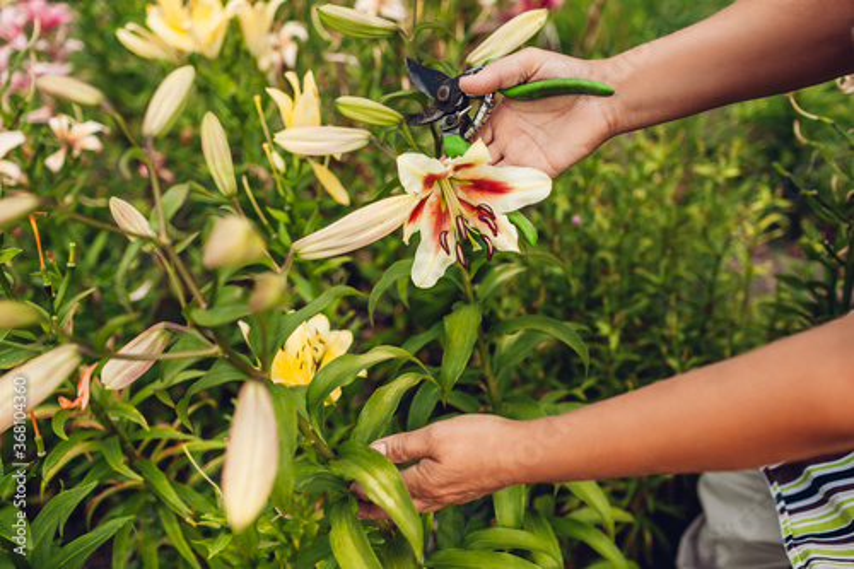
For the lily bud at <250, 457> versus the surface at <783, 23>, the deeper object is the surface at <783, 23>.
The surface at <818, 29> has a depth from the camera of 0.733 m.
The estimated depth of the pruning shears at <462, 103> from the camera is 0.733 m.
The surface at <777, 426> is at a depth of 0.522 m.
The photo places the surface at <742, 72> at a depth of 0.776 m.
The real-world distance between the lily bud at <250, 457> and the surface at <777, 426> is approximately 0.354 m.
